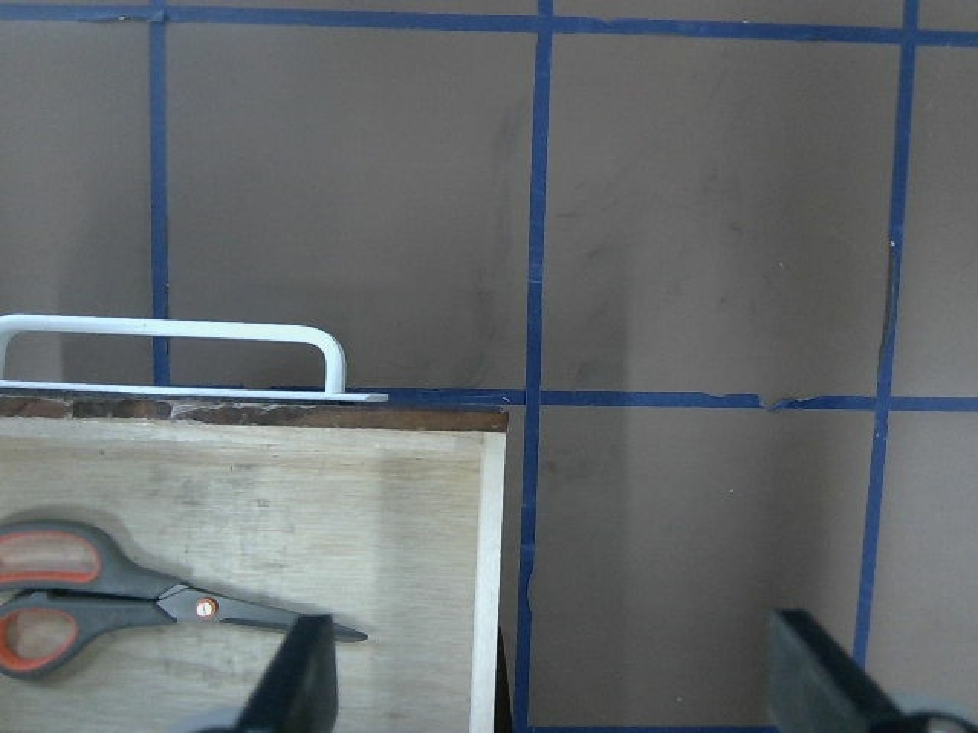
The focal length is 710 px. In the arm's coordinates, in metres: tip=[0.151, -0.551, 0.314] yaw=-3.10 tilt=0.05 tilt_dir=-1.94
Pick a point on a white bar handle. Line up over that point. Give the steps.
White bar handle: at (16, 324)
Spot straight below the gripper: (502, 429)
Gap right in the image ≈ -0.224 m
Gap up in the image ≈ 0.073 m
Image right, in the arm's axes = (cos(yaw), sin(yaw)) = (cos(-3.10), sin(-3.10)) = (-0.999, -0.042)
Image up, in the arm's axes = (-sin(yaw), cos(yaw)) = (0.042, -0.999)
Move = gap right × image right + gap up × image up = -0.224 × (-0.999, -0.042) + 0.073 × (0.042, -0.999) = (0.227, -0.064) m
New position = tip + move = (0.151, -0.551) + (0.227, -0.064) = (0.378, -0.615) m
Length of the move = √(0.227² + (-0.064)²) = 0.236 m
Lined up before moving (within 0.02 m)? 0.236 ≥ 0.02, so no
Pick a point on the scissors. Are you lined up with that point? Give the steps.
Scissors: at (83, 591)
Spot straight below the gripper: (502, 429)
Gap right in the image ≈ -0.216 m
Gap up in the image ≈ -0.061 m
Image right, in the arm's axes = (cos(yaw), sin(yaw)) = (cos(-3.10), sin(-3.10)) = (-0.999, -0.042)
Image up, in the arm's axes = (-sin(yaw), cos(yaw)) = (0.042, -0.999)
Move = gap right × image right + gap up × image up = -0.216 × (-0.999, -0.042) + (-0.061) × (0.042, -0.999) = (0.213, 0.070) m
New position = tip + move = (0.151, -0.551) + (0.213, 0.070) = (0.364, -0.481) m
Length of the move = √(0.213² + 0.070²) = 0.224 m
Lined up (within 0.02 m)? 0.224 ≥ 0.02, so no
